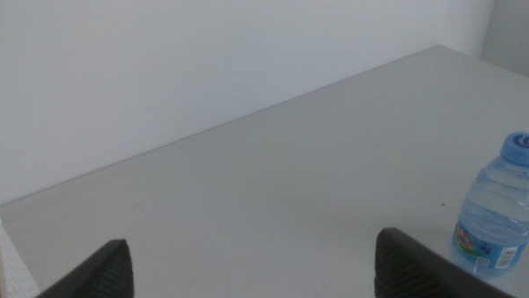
Q1. Scanning sideways across the image, starting from which edge, right or left, would the blue cap at (516, 143) turn up sooner?
A1. right

Q2. If a pan meant to centre the bottle at (490, 236) went the right way but far too far, which edge of the view would the bottle at (490, 236) drift toward, left or right?
A2. left

Q3. To get the bottle at (490, 236) closer to the gripper, should someone slide it right or left in the camera image?
A3. left

Q4. Pushed sideways the short way to the frame's border, which border does the blue cap at (516, 143) hit, left or right?
A4. right

